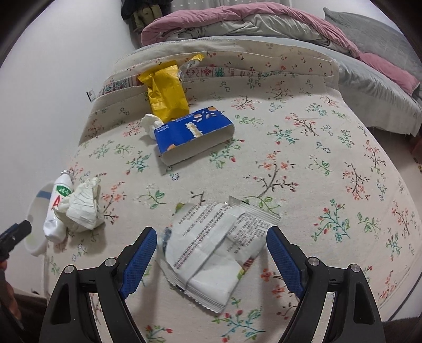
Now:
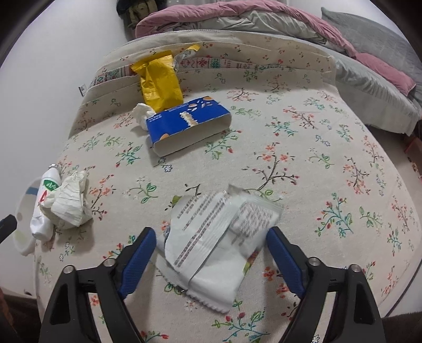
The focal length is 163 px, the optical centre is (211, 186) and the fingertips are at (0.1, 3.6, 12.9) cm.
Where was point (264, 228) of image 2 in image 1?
[260, 237]
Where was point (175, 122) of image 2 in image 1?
[181, 133]
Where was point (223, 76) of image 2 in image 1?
[227, 84]
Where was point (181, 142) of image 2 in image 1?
[187, 151]
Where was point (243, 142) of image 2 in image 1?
[245, 151]
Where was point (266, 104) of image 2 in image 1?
[269, 112]
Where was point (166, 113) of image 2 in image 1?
[173, 123]
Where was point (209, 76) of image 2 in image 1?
[214, 85]
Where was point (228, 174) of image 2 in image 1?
[231, 182]
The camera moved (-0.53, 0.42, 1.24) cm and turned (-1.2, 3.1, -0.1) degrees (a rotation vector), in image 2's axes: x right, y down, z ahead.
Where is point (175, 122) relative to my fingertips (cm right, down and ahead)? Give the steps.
In image 1: (181, 133)
Lens distortion: small
Without the rotation = (181, 133) rotated by (1.2, -3.1, 0.1) degrees = (172, 128)
Shift in y = 128 − 122 = 6 px, too small to triangulate
Depth ≈ 16.6 cm
Right of the camera ≈ -4.0 cm
Down from the camera ≈ -7.0 cm
From the fingertips = (right, down, depth) − fingertips = (-4.0, -7.0, 16.6) − (0.1, 3.6, 12.9) = (-4.1, -10.6, 3.7) cm
Would closing now pinch that exact spot? no
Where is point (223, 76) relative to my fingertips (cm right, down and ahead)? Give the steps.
In image 1: (227, 84)
Lens distortion: too large to triangulate
Depth ≈ 25.2 cm
Right of the camera ≈ 2.1 cm
Down from the camera ≈ -20.2 cm
From the fingertips = (right, down, depth) − fingertips = (2.1, -20.2, 25.2) − (0.1, 3.6, 12.9) = (2.0, -23.8, 12.3) cm
Would closing now pinch that exact spot? no
